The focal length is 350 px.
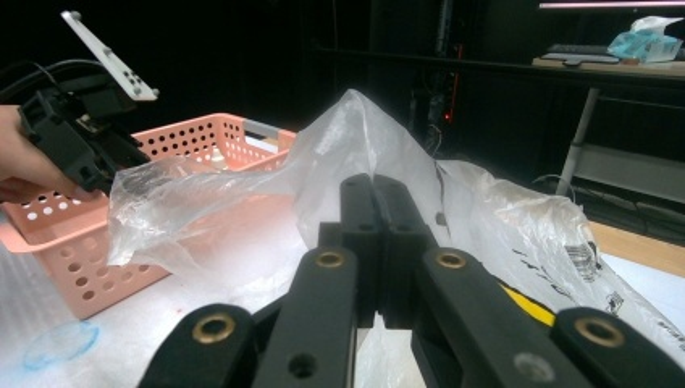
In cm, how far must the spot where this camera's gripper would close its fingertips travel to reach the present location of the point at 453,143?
202.2

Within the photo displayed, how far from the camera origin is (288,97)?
1.602 m

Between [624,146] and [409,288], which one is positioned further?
[624,146]

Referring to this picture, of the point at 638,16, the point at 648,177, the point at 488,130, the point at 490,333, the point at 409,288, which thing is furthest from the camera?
the point at 488,130

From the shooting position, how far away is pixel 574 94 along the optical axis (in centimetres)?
142.0

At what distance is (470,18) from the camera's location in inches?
71.12

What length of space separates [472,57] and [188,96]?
4.742 feet

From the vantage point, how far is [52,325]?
0.286m

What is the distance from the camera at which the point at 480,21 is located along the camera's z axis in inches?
70.16

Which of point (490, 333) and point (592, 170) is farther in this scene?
point (592, 170)

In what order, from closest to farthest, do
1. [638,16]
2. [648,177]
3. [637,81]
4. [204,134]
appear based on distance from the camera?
1. [204,134]
2. [637,81]
3. [638,16]
4. [648,177]

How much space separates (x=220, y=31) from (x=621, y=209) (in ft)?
5.904

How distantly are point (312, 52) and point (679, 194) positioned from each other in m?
1.485

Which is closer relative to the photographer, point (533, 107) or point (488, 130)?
point (533, 107)

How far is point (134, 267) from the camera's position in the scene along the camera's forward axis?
0.304m

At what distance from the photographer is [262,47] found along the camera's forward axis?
56.61 inches

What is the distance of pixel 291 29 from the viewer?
4.735 feet

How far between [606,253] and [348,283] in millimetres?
414

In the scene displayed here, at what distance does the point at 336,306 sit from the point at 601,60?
1259mm

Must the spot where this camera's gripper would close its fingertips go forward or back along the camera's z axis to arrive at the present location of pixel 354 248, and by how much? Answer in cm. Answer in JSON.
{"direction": "back", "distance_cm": 3.0}

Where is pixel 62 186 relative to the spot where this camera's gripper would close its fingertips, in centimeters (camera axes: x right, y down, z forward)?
(-24.4, -1.2, 18.0)

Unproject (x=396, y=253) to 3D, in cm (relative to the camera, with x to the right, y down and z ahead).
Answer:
(1.2, 1.4, 8.0)

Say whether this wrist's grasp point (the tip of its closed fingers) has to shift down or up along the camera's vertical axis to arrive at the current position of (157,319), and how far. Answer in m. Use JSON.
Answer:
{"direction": "down", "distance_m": 0.098}

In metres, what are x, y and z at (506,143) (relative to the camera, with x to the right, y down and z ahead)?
(0.815, -0.251, 1.736)

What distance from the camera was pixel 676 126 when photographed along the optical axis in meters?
1.234

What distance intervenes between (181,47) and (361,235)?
1335 mm

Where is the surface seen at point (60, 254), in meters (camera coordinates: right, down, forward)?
(-0.208, 0.045, 0.257)
